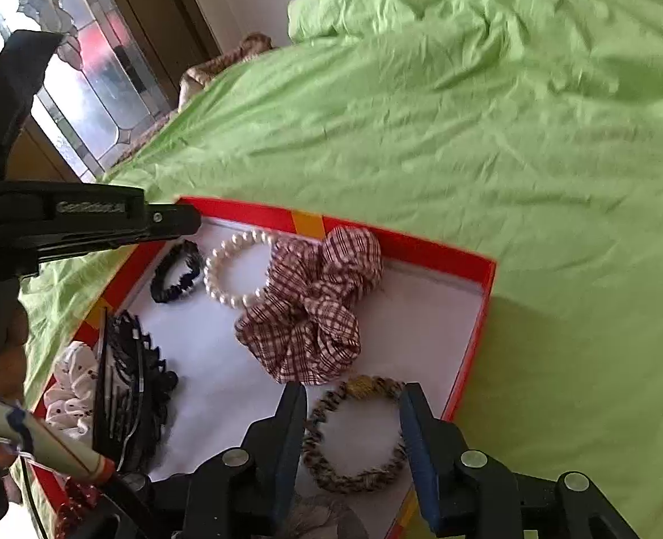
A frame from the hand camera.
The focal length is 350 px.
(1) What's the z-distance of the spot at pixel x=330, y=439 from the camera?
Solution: 15.8 centimeters
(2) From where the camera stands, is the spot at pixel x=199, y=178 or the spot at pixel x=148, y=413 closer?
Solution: the spot at pixel x=148, y=413
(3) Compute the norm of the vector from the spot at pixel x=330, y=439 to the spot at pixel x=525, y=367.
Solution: 10.8 centimeters
